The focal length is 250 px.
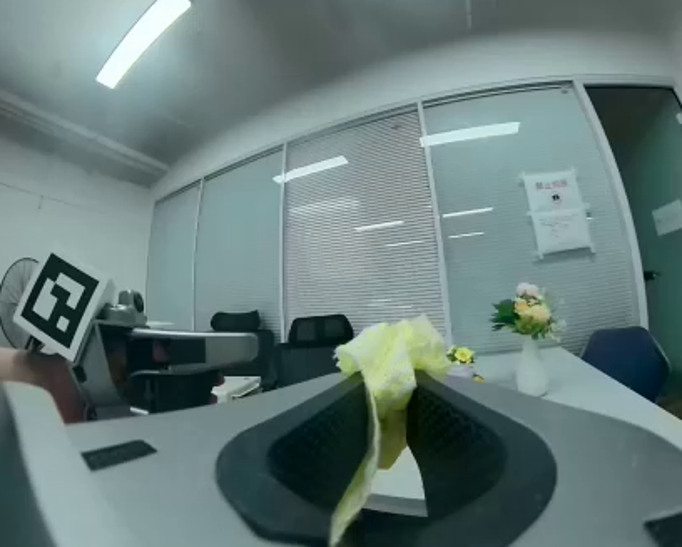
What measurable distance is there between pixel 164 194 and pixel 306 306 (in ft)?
8.171

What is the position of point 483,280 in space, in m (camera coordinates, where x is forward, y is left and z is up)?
(1.224, -0.767, -0.049)

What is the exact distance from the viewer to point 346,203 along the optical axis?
5.367ft

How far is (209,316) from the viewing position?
2.173 metres

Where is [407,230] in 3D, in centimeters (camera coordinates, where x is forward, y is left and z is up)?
(143.5, -38.7, 25.6)

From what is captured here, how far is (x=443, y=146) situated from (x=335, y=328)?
1.300 metres

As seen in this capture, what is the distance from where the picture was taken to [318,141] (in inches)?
71.20

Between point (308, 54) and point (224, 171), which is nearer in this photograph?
point (308, 54)

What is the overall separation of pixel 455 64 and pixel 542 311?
1.796m

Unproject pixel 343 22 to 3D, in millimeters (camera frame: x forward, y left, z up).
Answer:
(1453, 72, 1960)

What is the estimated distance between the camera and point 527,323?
2.005ft

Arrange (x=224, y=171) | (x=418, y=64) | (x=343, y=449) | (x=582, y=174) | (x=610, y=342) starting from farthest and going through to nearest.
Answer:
(x=224, y=171) → (x=418, y=64) → (x=582, y=174) → (x=610, y=342) → (x=343, y=449)

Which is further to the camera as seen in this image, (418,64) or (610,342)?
(418,64)

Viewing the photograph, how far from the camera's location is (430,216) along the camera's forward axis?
137.6cm

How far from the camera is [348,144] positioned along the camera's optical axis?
1680mm

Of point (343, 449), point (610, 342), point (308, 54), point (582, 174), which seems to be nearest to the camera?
point (343, 449)

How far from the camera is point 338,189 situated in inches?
66.10

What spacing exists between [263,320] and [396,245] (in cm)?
112.7

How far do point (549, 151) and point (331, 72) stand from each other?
6.045 ft

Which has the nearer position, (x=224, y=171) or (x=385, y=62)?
(x=385, y=62)

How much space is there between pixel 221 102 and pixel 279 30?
3.195 ft

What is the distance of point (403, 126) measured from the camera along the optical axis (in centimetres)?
149.7

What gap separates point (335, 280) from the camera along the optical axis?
5.348ft
